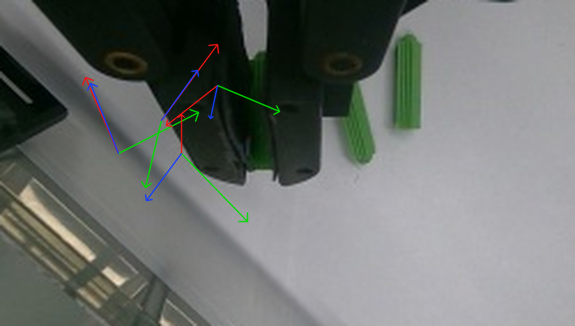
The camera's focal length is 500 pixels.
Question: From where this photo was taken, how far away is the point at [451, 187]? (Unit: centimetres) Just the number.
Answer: 14.2

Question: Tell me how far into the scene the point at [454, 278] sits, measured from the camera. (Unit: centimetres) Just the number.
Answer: 14.5

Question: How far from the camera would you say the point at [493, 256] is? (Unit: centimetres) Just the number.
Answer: 14.6

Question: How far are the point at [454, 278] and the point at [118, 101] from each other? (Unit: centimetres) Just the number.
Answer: 10.6

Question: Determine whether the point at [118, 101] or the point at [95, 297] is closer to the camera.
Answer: point at [95, 297]

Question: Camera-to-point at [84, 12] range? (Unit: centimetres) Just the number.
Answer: 6.1

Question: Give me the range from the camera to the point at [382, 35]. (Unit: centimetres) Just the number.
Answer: 6.4

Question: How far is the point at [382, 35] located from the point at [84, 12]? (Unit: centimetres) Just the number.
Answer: 3.7

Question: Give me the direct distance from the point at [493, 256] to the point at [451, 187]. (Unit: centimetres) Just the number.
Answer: 2.5

